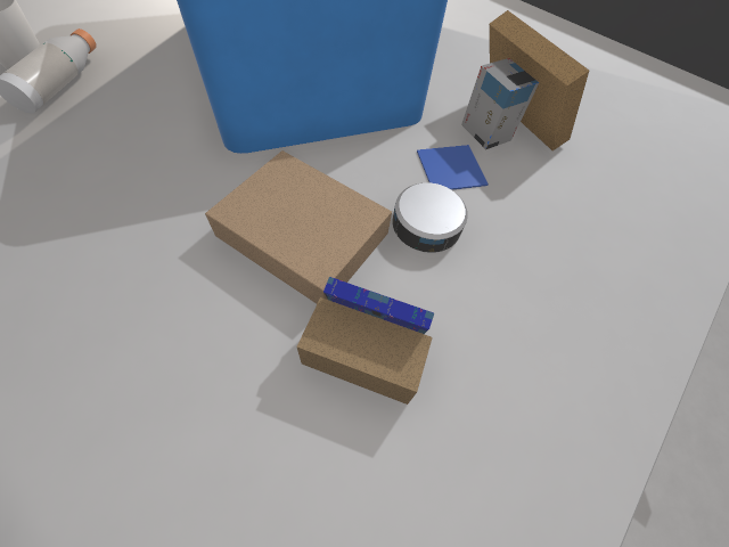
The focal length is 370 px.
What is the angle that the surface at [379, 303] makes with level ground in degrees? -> 17
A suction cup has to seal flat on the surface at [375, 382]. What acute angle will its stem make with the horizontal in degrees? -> 1
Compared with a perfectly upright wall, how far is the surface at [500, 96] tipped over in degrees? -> 1
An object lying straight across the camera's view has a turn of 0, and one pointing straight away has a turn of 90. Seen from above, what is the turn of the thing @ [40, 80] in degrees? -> 76
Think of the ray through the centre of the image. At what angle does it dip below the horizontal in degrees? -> 59
